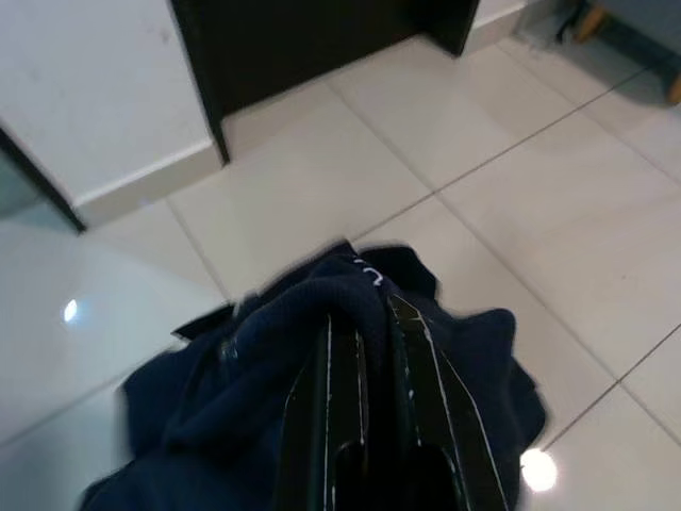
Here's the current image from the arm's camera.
Question: Give the depth of the spot at pixel 587,16 relative to the camera. Answer in mm. A rough figure will do. Number only.
Answer: 1235

Question: Give the depth of the spot at pixel 614,422 relative to the camera. Answer in mm. A rough figure will do. Number only.
Answer: 793

Question: Give the depth of the spot at pixel 225,125 relative to the camera. Answer in mm. A rough figure will do. Number only.
Answer: 1060

Question: Give the depth of the spot at pixel 67,193 relative to the camera. Answer in mm. A rough figure will do. Number only.
Answer: 827

Question: Give the depth of the spot at pixel 77,282 relative to the camera. Answer in mm. A rough figure will do. Number only.
Answer: 859

Question: Give the depth of the spot at pixel 578,128 relative to the camera. Answer in mm. A rough figure will do. Number only.
Answer: 1135

Question: Depth of the spot at pixel 475,158 from the viewer (mm)? A rough figure will do. Number only.
Answer: 1061

